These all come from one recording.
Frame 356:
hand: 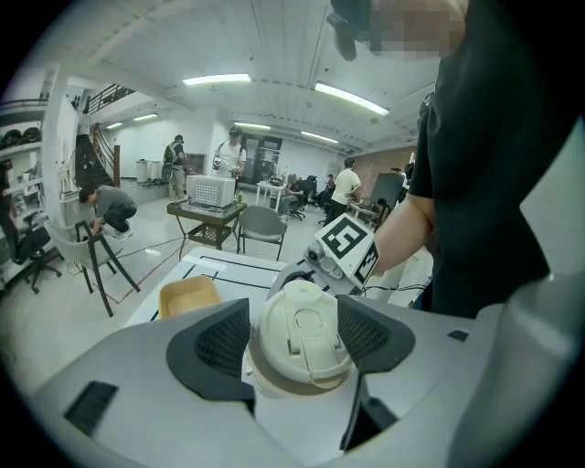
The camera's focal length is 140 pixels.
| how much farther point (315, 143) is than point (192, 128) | 2.0 metres |
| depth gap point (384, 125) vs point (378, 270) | 2.3 metres |
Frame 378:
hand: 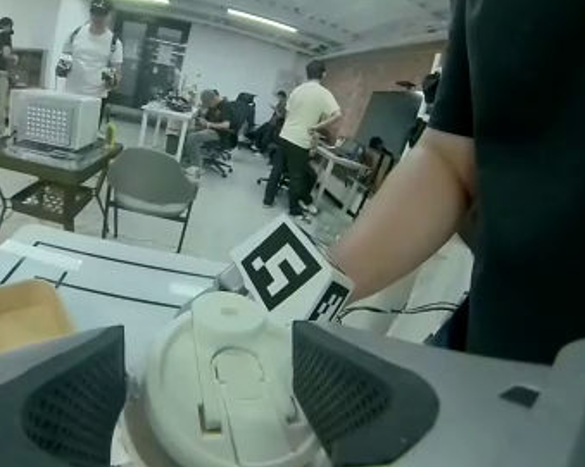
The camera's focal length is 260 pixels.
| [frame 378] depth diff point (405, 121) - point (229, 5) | -0.9 metres |
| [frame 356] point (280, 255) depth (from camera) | 2.1 metres |
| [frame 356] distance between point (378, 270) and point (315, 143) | 6.3 metres |
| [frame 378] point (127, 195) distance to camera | 1.1 metres |
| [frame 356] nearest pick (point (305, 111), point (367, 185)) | Point (305, 111) |
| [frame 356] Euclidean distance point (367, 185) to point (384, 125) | 1.9 metres |
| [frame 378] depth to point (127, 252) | 0.4 metres |
